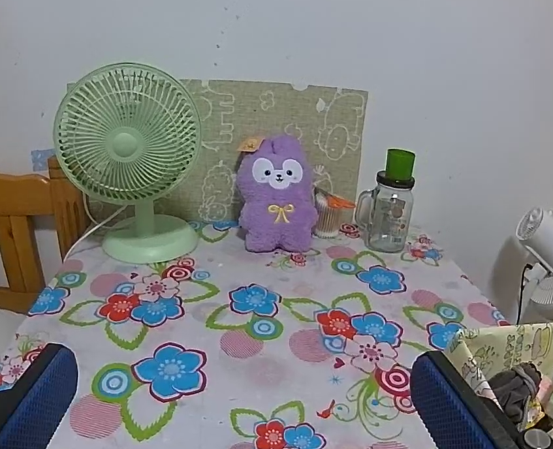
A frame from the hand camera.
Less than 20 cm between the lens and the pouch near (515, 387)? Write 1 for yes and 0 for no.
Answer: 0
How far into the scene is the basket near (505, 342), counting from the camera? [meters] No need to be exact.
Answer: The depth is 0.37 m.
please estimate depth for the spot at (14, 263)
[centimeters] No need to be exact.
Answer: The depth is 78 cm.
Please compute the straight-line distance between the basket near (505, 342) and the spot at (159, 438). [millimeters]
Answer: About 372 mm.
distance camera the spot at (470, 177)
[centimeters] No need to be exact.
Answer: 88 cm, roughly.
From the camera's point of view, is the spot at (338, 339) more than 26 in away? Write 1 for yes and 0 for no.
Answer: 0
